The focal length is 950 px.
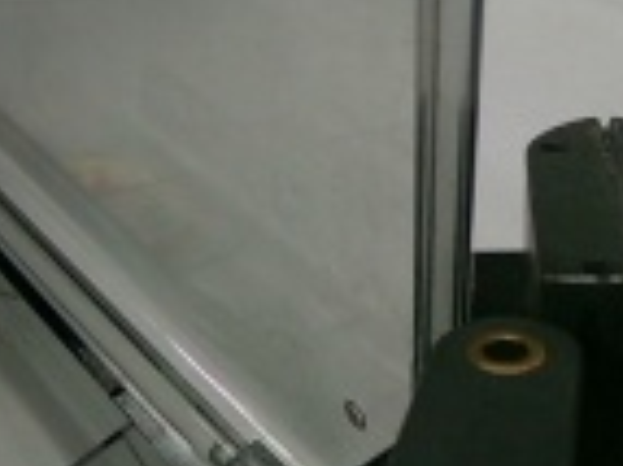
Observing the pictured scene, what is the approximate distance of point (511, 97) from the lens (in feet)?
0.722

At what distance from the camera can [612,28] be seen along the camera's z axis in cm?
23.0

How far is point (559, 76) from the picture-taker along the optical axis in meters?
0.221

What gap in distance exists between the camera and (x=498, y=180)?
0.664ft

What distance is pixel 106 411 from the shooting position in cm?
18.4

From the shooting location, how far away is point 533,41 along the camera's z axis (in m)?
0.233

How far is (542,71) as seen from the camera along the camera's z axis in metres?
0.223

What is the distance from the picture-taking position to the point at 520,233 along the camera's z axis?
0.190 metres

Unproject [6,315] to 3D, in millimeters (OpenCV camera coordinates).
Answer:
(-58, 15, 206)

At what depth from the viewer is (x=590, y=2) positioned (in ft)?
0.784
